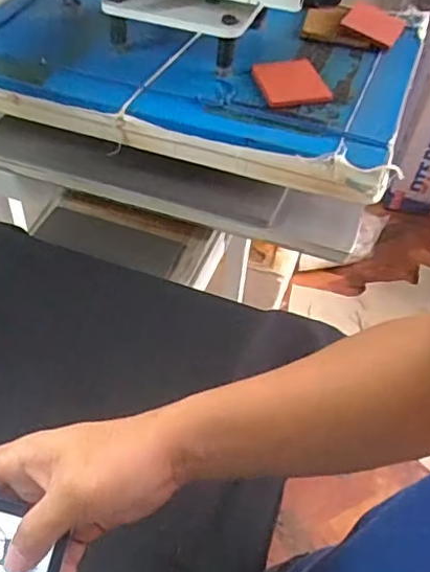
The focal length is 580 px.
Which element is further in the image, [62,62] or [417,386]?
[62,62]

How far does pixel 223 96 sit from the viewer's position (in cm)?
72.7

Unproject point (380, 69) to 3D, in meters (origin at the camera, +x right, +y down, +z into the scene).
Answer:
(0.227, -0.299, 0.844)

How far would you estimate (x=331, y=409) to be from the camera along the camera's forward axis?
36.4 cm

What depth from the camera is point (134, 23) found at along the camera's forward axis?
2.505 feet

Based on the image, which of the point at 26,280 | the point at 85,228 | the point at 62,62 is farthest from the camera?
the point at 85,228

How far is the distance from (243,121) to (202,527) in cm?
45.6

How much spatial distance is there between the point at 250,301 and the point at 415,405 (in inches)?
54.64

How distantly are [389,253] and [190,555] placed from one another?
6.059ft

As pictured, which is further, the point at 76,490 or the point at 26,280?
the point at 26,280

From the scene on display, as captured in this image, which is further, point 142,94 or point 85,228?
point 85,228

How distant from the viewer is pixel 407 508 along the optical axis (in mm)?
309

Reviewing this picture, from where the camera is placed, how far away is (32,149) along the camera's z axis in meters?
0.861

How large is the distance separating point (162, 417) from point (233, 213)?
49.6 centimetres

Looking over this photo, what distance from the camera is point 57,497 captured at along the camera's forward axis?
11.55 inches

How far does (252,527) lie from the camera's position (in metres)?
0.485

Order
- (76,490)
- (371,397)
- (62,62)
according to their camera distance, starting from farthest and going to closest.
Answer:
(62,62)
(371,397)
(76,490)

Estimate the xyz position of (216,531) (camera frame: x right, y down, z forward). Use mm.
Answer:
(0, 208, 482)

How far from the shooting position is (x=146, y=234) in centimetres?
88.8

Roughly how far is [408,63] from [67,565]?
0.809 m

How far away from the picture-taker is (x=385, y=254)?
215.0cm

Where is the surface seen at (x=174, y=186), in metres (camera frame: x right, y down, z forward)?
(-0.059, -0.136, 0.814)

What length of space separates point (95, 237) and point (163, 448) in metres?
0.618
